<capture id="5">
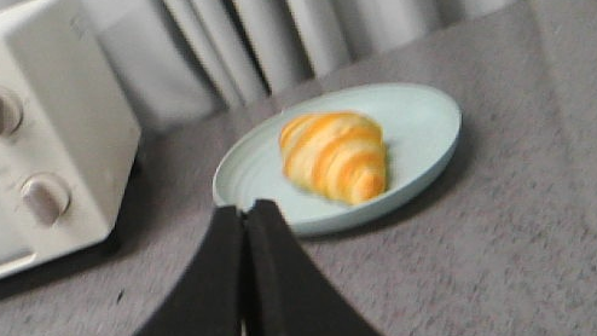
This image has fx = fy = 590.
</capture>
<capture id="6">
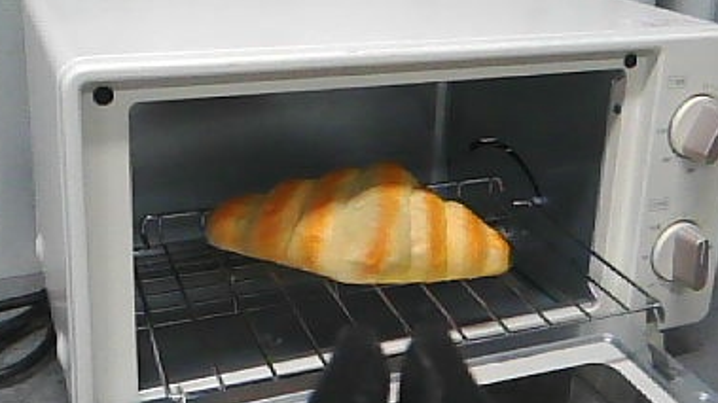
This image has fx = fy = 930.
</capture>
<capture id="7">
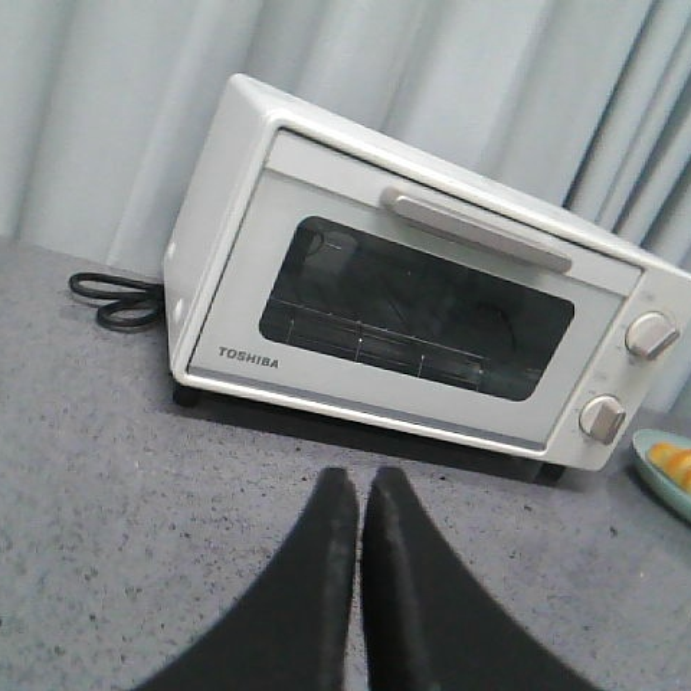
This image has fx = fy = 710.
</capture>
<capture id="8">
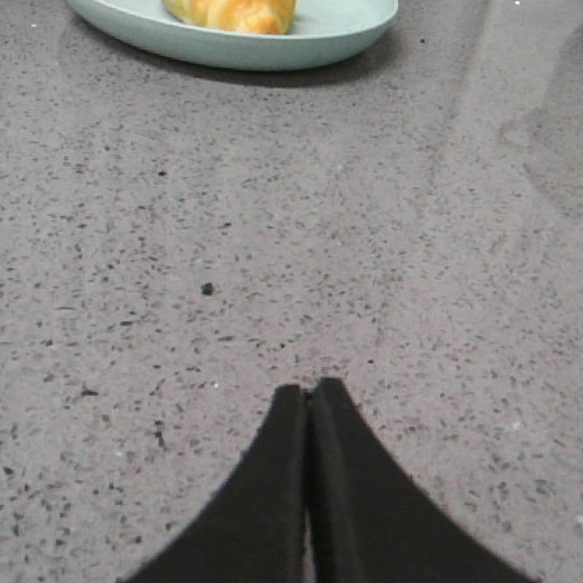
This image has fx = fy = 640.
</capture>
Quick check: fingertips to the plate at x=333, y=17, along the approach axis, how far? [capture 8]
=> Around 13.7 in to go.
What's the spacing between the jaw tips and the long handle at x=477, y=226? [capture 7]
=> approx 13.7 in
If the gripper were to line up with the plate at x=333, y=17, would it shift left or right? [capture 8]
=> Right, that's it.
